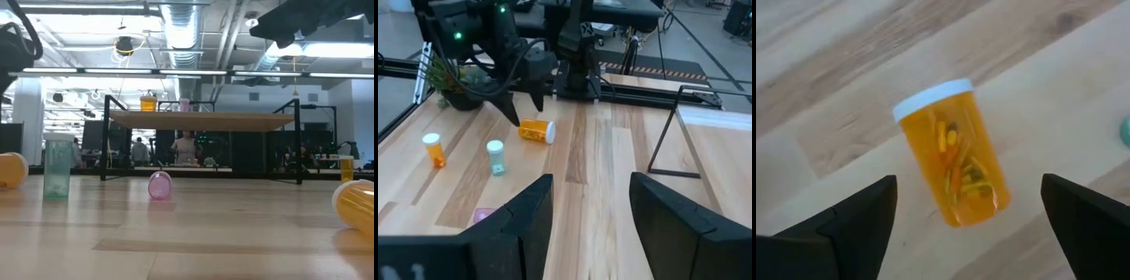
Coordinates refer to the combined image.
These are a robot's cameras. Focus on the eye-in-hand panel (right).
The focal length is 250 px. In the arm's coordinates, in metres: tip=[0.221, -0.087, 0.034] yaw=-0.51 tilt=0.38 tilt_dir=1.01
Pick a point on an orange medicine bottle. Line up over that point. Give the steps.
Orange medicine bottle: at (952, 159)
Where the gripper would land: (965, 180)
Error right in the picture ~ -0.006 m
Error up in the picture ~ 0.011 m
Picture right, in the arm's axes = (cos(yaw), sin(yaw)) = (cos(-0.51), sin(-0.51)) = (0.873, -0.488)
Picture up, in the arm's axes = (-sin(yaw), cos(yaw)) = (0.488, 0.873)
Move = error right * picture right + error up * picture up = -0.006 * (0.873, -0.488) + 0.011 * (0.488, 0.873) = (0.000, 0.013) m
Target = tip + move = (0.221, -0.087) + (0.000, 0.013) = (0.221, -0.074) m
Distance to move = sqrt(0.000**2 + 0.013**2) = 0.013 m
Lined up to begin with (within 0.02 m)? 0.013 < 0.02, so yes
